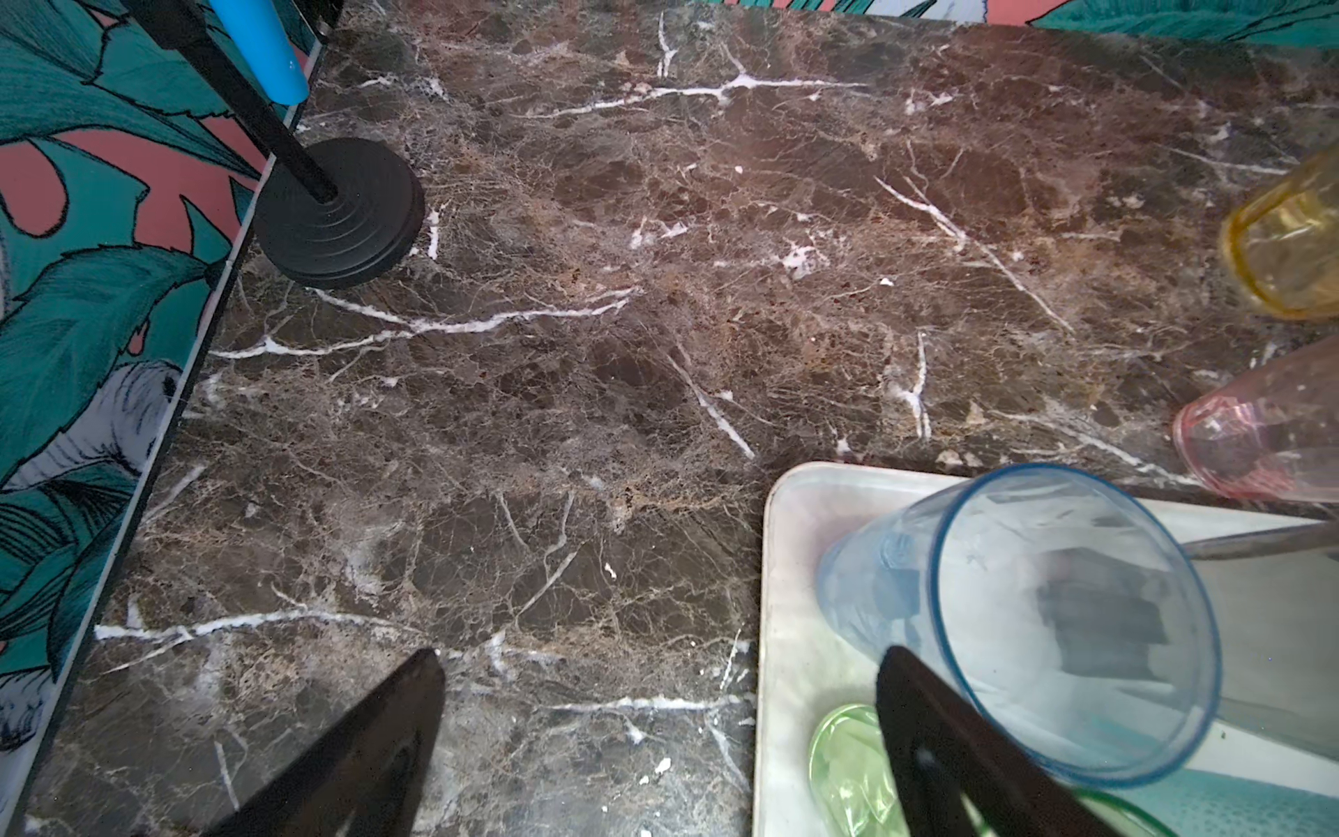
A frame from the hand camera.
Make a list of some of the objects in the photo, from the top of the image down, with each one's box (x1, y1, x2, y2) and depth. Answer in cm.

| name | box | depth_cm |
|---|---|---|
| bright blue object | [212, 0, 309, 105] | 22.8 |
| black round-base stand | [253, 137, 425, 289] | 32.5 |
| white plastic tray | [752, 462, 1339, 837] | 25.7 |
| green plastic cup | [809, 704, 1177, 837] | 23.4 |

